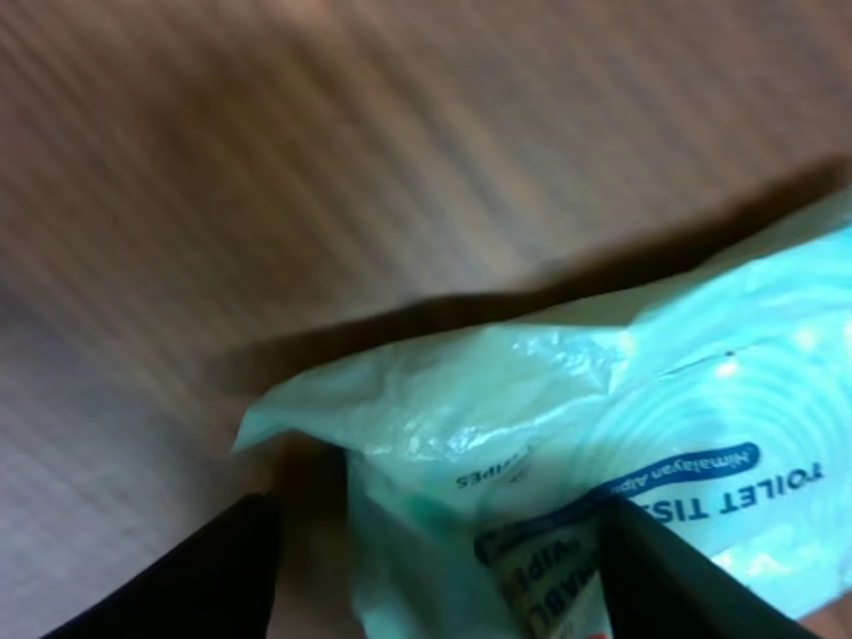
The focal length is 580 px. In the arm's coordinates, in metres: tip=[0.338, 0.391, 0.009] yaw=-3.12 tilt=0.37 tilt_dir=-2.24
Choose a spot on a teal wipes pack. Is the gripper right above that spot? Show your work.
Teal wipes pack: pixel (732, 393)
Where the gripper would land: (439, 527)
Gap right in the picture ~ 0.049 m
Gap up in the picture ~ 0.022 m
Picture right, in the arm's axes = (cos(yaw), sin(yaw)) = (cos(-3.12), sin(-3.12)) = (-1.000, -0.022)
Picture up, in the arm's axes = (-sin(yaw), cos(yaw)) = (0.022, -1.000)
Move = gap right * picture right + gap up * picture up = 0.049 * (-1.000, -0.022) + 0.022 * (0.022, -1.000) = (-0.049, -0.023) m
Goal = tip + move = (0.338, 0.391) + (-0.049, -0.023) = (0.289, 0.368) m
Length of the move = sqrt((-0.049)**2 + (-0.023)**2) = 0.054 m
Lined up (within 0.02 m)? 0.054 >= 0.02, so no
